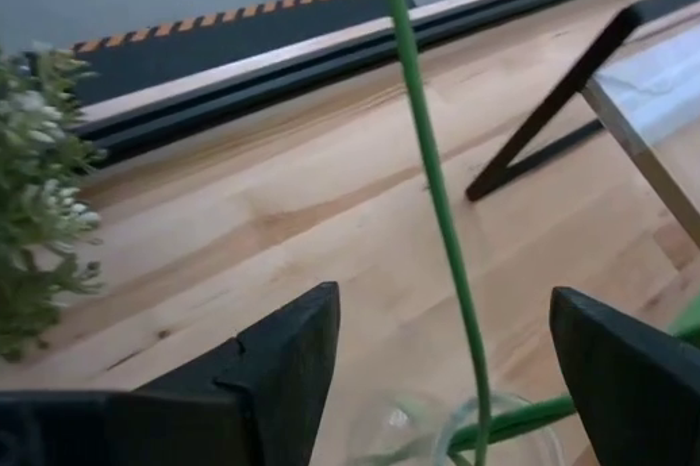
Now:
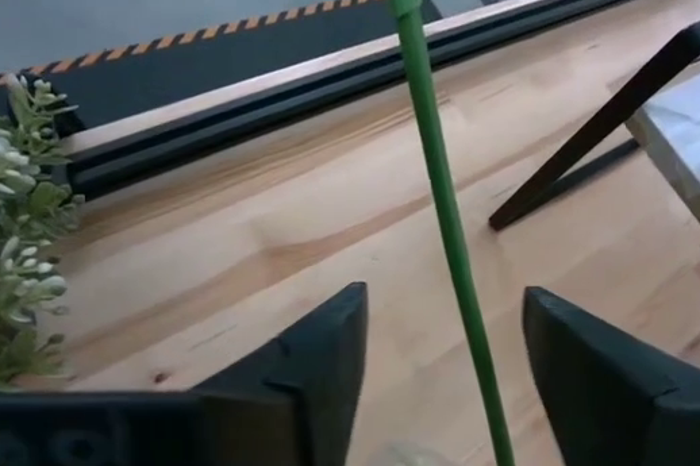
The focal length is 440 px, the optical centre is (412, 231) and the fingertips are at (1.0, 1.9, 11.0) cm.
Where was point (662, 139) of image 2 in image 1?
[612, 105]
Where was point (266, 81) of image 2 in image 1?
[255, 63]
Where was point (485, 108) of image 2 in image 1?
[461, 90]
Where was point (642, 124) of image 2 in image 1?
[594, 92]
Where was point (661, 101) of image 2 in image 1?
[610, 72]
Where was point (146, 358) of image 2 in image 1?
[150, 317]
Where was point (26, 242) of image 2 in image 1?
[61, 186]
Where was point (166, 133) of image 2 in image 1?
[159, 110]
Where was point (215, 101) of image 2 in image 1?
[207, 81]
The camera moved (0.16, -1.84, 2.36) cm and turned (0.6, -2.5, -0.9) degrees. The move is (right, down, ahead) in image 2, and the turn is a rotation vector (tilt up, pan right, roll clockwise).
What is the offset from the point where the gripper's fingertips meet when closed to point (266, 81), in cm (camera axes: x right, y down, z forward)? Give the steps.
Same point in image 1: (255, 63)
Lens distortion: small
With the camera's turn undone = (255, 63) rotated by (-0.6, 2.5, 0.9) degrees = (279, 68)
Shift in x = 279 - 266 = 13 px
Pixels from centre = 279 - 412 = -133 px
Depth = (focal length * move right - pixels from centre * move ahead) / shift = (440 * 0.16 - (-133) * 2.36) / 13 = (70.4 - (-313.88)) / 13 = 384.28 / 13 = 29.6 cm
Right of the camera = (x - centre x) * depth / focal length = (266 - 412) * 29.6 / 440 = -9.8 cm
Down from the camera = (y - centre y) * depth / focal length = (81 - 231) * 29.6 / 440 = -10.1 cm
From the fingertips = (right, down, depth) - fingertips = (-9.8, -10.1, 29.6) - (1.0, 1.9, 11.0) = (-10.8, -12.0, 18.6) cm
Between the fingers? no
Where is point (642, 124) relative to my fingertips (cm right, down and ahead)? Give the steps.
Same point in image 1: (594, 92)
Lens distortion: small
With the camera's turn undone = (594, 92) rotated by (-0.6, 2.5, 0.9) degrees = (618, 97)
Shift in y = 97 - 124 = -27 px
Pixels from centre = 97 - 231 = -134 px
Depth = (focal length * move down - pixels from centre * move ahead) / shift = (440 * (-1.84) - (-134) * 2.36) / (-27) = (-809.6 - (-316.24)) / (-27) = -493.36 / (-27) = 18.3 cm
Right of the camera = (x - centre x) * depth / focal length = (642 - 412) * 18.3 / 440 = 9.6 cm
Down from the camera = (y - centre y) * depth / focal length = (124 - 231) * 18.3 / 440 = -4.5 cm
From the fingertips = (right, down, depth) - fingertips = (9.6, -4.5, 18.3) - (1.0, 1.9, 11.0) = (8.6, -6.4, 7.3) cm
Between the fingers? no
